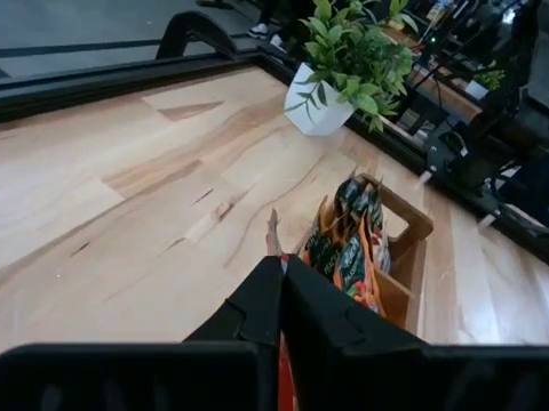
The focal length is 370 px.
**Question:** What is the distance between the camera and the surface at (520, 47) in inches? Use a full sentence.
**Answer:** The depth of the surface at (520, 47) is 24.5 inches.

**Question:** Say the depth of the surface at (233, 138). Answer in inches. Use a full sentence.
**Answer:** The camera is separated from the surface at (233, 138) by 14.7 inches.

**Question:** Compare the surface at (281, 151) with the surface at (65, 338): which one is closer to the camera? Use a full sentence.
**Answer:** Of the surface at (65, 338) and the surface at (281, 151), the one nearer the lens is the surface at (65, 338).

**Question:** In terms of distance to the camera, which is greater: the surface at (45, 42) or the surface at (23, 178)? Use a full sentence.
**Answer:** When the surface at (45, 42) and the surface at (23, 178) are compared by camera distance, the farther is the surface at (45, 42).

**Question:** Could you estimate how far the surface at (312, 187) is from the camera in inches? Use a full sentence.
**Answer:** The z-distance from the camera to the surface at (312, 187) is 14.9 inches.

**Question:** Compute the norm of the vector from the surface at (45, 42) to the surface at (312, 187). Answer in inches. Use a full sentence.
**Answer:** The distance of the surface at (45, 42) from the surface at (312, 187) is about 88.2 inches.

